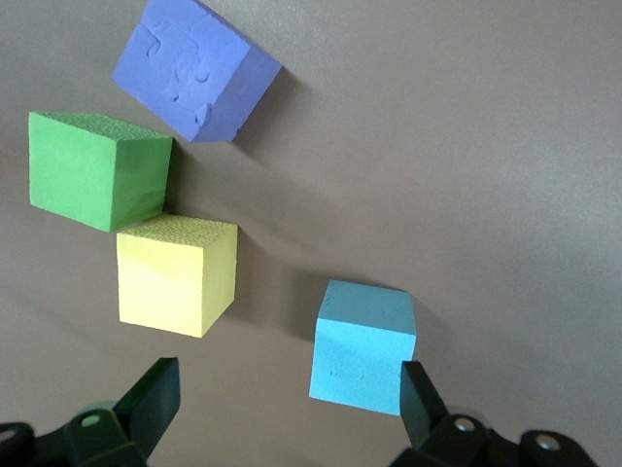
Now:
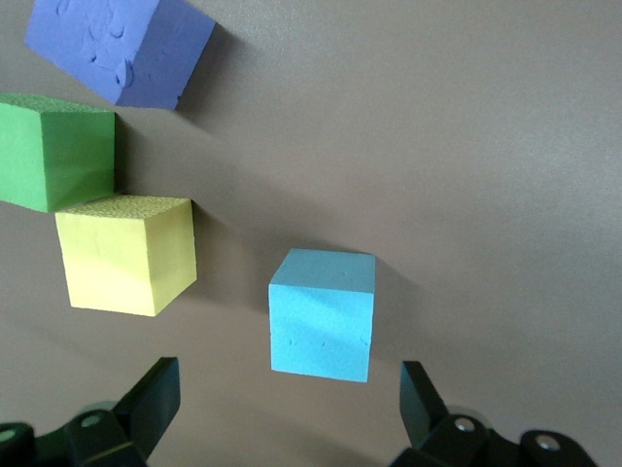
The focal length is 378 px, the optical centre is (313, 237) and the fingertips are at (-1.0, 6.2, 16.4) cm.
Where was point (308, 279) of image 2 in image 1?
[353, 315]
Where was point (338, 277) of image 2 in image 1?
[380, 315]
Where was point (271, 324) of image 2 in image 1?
[315, 355]
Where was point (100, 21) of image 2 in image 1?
[187, 66]
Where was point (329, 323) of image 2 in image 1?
[370, 358]
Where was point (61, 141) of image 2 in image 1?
[129, 166]
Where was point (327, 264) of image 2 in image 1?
[367, 299]
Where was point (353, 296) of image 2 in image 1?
[396, 336]
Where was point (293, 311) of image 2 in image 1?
[337, 345]
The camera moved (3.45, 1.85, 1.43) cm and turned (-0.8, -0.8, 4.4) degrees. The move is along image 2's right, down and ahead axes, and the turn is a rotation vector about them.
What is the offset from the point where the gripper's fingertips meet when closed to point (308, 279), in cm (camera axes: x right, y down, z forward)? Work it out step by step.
Same point in image 1: (353, 315)
Lens distortion: small
Corrected for the turn = (353, 315) rotated by (0.8, 0.8, -4.4) degrees = (364, 306)
Parallax in x = 364 - 308 = 56 px
Pixels from centre = 364 - 313 = 51 px
Depth = (focal length * move right - pixels from centre * move ahead) / parallax = (378 * 3.45 - 51 * 1.43) / 56 = (1304.1 - 72.93) / 56 = 1231.17 / 56 = 22.0 cm
Right of the camera = (x - centre x) * depth / focal length = (308 - 313) * 22.0 / 378 = -0.3 cm
Down from the camera = (y - centre y) * depth / focal length = (279 - 237) * 22.0 / 378 = 2.4 cm
Offset = (right, down, depth) - fingertips = (-0.3, 2.4, 22.0) - (-1.0, 6.2, 16.4) = (0.7, -3.8, 5.6) cm
If I closed now, would that point be between the fingertips? no
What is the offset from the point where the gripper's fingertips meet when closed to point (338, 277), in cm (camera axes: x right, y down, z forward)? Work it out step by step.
Same point in image 1: (380, 315)
Lens distortion: small
Corrected for the turn = (380, 315) rotated by (0.8, 0.8, -4.4) degrees = (391, 304)
Parallax in x = 391 - 338 = 53 px
Pixels from centre = 391 - 313 = 78 px
Depth = (focal length * move right - pixels from centre * move ahead) / parallax = (378 * 3.45 - 78 * 1.43) / 53 = (1304.1 - 111.54) / 53 = 1192.56 / 53 = 22.5 cm
Right of the camera = (x - centre x) * depth / focal length = (338 - 313) * 22.5 / 378 = 1.5 cm
Down from the camera = (y - centre y) * depth / focal length = (277 - 237) * 22.5 / 378 = 2.4 cm
Offset = (right, down, depth) - fingertips = (1.5, 2.4, 22.5) - (-1.0, 6.2, 16.4) = (2.5, -3.8, 6.1) cm
If I closed now, would that point be between the fingertips? no
